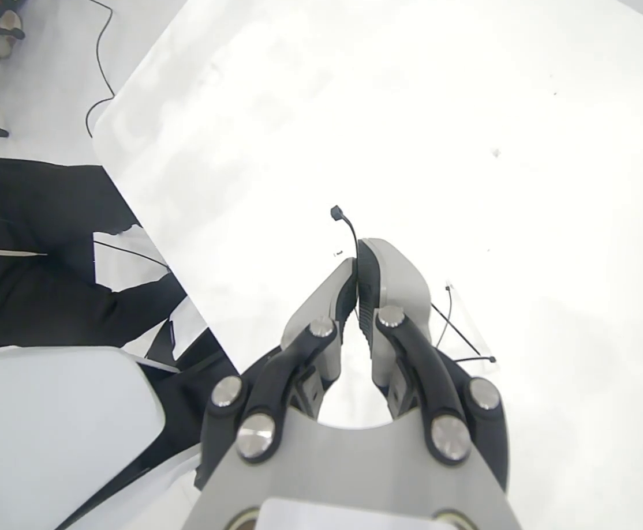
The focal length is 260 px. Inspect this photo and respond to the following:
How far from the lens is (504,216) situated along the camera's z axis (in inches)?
9.71

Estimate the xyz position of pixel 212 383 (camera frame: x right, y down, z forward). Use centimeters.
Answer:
(-26.3, 29.1, 70.0)

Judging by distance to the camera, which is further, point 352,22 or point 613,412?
point 352,22

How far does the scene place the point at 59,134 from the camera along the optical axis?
5.516 ft

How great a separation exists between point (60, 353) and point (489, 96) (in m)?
0.576

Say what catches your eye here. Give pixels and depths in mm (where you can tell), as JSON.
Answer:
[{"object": "white table", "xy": [428, 113], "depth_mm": 279}, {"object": "black cable", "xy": [100, 36]}, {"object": "thin black zip tie", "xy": [337, 213]}]

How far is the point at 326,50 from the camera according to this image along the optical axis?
0.330 meters

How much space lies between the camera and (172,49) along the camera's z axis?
42.9 centimetres

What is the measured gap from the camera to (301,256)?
1.107 ft

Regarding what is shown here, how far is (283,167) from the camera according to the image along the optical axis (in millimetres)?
350

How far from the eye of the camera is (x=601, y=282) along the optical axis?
0.213 m

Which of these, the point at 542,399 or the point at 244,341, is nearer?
the point at 542,399

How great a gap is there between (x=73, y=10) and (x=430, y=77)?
253.1 centimetres

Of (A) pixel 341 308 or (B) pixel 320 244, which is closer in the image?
(A) pixel 341 308

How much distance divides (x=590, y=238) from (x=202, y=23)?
59.3cm

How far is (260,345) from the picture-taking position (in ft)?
1.173

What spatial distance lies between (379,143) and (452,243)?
0.490 feet

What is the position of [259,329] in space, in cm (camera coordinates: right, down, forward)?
(-7.8, 8.4, 35.9)
